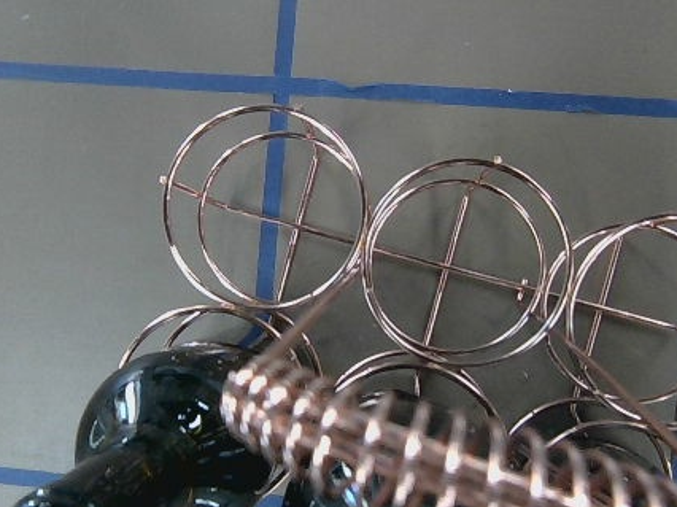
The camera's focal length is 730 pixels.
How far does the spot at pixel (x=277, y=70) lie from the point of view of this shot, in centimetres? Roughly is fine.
The spot at pixel (x=277, y=70) sits about 42 cm away.
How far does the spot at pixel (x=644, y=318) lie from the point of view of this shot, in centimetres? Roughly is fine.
The spot at pixel (x=644, y=318) sits about 40 cm away.
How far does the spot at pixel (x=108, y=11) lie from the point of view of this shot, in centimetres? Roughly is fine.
The spot at pixel (x=108, y=11) sits about 44 cm away.
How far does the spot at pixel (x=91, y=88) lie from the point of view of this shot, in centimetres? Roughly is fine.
The spot at pixel (x=91, y=88) sits about 44 cm away.
